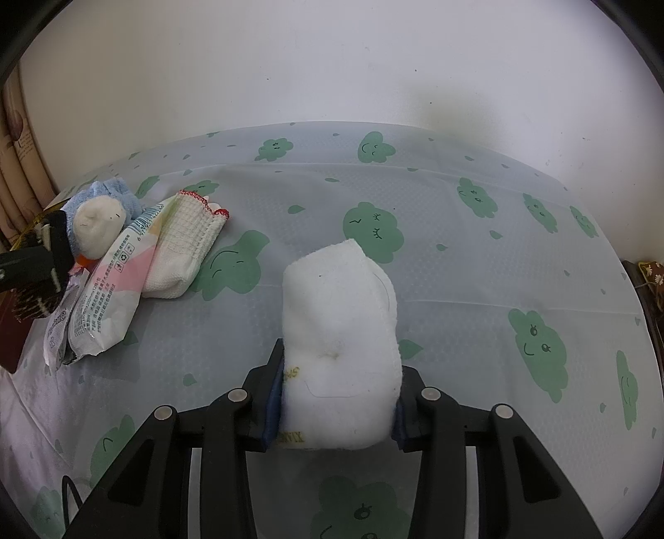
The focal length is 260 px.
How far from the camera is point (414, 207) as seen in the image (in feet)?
0.646

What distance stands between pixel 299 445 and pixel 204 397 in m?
0.061

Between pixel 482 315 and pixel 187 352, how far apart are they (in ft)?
0.557

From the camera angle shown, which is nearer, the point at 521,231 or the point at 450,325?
the point at 450,325

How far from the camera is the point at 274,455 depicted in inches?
3.56

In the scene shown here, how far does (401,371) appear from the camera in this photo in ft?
0.269

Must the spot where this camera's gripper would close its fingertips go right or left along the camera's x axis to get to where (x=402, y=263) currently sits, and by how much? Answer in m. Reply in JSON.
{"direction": "right", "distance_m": 0.044}

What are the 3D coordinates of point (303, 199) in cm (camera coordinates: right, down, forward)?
(-2.4, -6.9, 20.8)

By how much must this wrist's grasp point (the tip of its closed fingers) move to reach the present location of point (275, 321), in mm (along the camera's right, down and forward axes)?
(-31, -15, 6)

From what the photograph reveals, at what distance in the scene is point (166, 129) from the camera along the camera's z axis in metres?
0.338

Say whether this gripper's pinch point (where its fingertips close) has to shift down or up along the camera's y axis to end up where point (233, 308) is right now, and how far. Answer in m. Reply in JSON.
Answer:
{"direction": "up", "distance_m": 0.021}

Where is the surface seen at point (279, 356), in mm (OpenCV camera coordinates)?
(-20, 30, 96)

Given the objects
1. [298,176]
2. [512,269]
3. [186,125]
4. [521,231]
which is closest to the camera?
[512,269]

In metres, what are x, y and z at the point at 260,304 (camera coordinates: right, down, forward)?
(-0.040, 0.013, 0.142)

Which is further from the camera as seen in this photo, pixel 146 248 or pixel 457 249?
pixel 457 249

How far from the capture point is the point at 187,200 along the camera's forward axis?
0.523 ft

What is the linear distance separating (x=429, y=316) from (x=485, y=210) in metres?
0.139

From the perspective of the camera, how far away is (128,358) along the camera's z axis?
116 mm

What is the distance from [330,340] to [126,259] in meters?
0.128

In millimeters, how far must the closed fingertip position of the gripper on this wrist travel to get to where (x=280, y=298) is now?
43

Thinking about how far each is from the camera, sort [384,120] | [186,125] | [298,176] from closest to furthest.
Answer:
[298,176] → [384,120] → [186,125]

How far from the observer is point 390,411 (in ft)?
0.244

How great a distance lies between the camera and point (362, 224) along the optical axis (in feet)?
0.601

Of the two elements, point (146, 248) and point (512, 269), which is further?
point (512, 269)

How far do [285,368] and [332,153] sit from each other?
0.248 metres

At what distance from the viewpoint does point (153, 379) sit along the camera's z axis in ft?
0.360

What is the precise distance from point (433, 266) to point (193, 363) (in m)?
0.155
